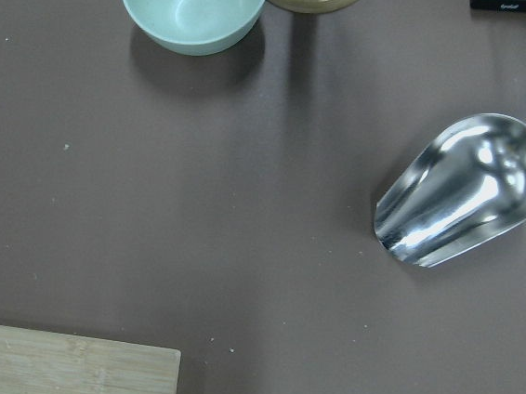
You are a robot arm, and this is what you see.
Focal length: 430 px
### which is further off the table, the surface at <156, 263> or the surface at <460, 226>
The surface at <460, 226> is higher.

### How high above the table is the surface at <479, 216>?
It's 26 millimeters up.

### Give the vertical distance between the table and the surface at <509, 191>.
It's 29 millimeters up.

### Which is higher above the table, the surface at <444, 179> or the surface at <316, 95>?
It's the surface at <444, 179>.

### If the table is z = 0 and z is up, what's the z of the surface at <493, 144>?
Its height is 34 millimeters.

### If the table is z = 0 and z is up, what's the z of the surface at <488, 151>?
It's 33 millimeters up.

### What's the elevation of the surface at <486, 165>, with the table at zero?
It's 31 millimeters up.

